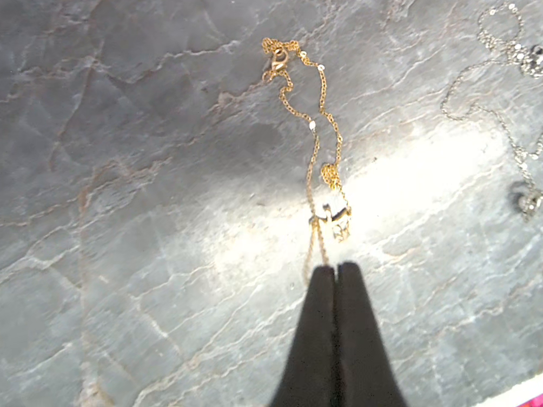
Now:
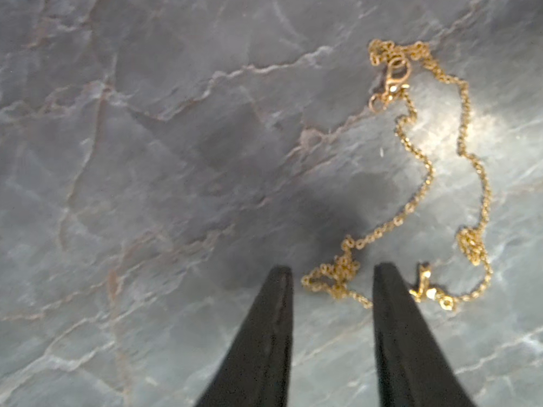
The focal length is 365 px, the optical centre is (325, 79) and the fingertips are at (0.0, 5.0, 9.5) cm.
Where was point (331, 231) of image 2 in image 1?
[238, 164]
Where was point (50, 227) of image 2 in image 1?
[44, 155]
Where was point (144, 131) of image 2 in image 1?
[117, 90]
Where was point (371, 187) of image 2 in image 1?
[264, 134]
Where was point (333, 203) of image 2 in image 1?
[239, 144]
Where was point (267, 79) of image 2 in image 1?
[198, 59]
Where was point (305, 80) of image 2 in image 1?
[223, 61]
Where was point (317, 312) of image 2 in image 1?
[227, 224]
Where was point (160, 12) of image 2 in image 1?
[133, 15]
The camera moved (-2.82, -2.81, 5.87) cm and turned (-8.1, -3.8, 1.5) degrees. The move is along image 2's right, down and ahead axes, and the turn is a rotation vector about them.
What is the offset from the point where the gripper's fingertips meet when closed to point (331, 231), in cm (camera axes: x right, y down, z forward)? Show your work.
Same point in image 1: (238, 164)
Lens distortion: small
With the camera's turn undone = (238, 164) rotated by (8.1, 3.8, -1.5) degrees = (266, 112)
Parallax in y = 112 - 231 = -119 px
Pixels from centre = 112 - 79 = 33 px
Depth = (focal length * move down - pixels from centre * move ahead) / parallax = (365 * (-2.81) - 33 * 5.87) / (-119) = (-1025.65 - 193.71) / (-119) = -1219.36 / (-119) = 10.2 cm
Right of the camera ~ 0.1 cm
Down from the camera ~ 4.0 cm
From the fingertips = (right, down, depth) - fingertips = (0.1, 4.0, 10.2) - (0.0, 5.0, 9.5) = (0.1, -1.0, 0.7) cm
Between the fingers? maybe
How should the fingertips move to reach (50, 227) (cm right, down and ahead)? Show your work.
Same point in image 1: (44, 155)
Lens distortion: small
With the camera's turn undone = (44, 155) rotated by (8.1, 3.8, -1.5) degrees = (87, 107)
Parallax in y = 107 - 227 = -120 px
Pixels from centre = 107 - 79 = 28 px
Depth = (focal length * move down - pixels from centre * move ahead) / parallax = (365 * (-2.81) - 28 * 5.87) / (-120) = (-1025.65 - 164.36) / (-120) = -1190.01 / (-120) = 9.9 cm
Right of the camera ~ -7.5 cm
Down from the camera ~ 3.8 cm
From the fingertips = (right, down, depth) - fingertips = (-7.5, 3.8, 9.9) - (0.0, 5.0, 9.5) = (-7.5, -1.2, 0.4) cm
Between the fingers? no
